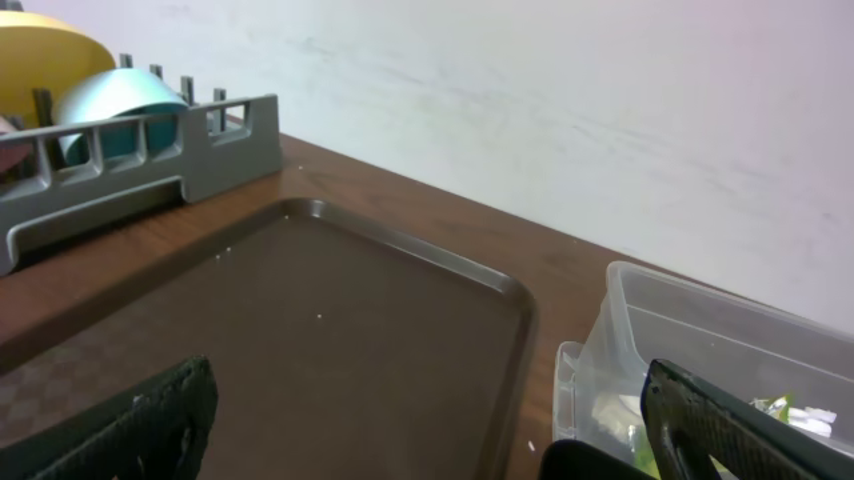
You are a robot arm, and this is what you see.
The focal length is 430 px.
Check: the tray at (363, 334) lies to the left of the end effector?
=> Yes
By how much should the gripper move forward to bring its tips level with the tray at (363, 334)? Roughly is fine.
=> 211 mm
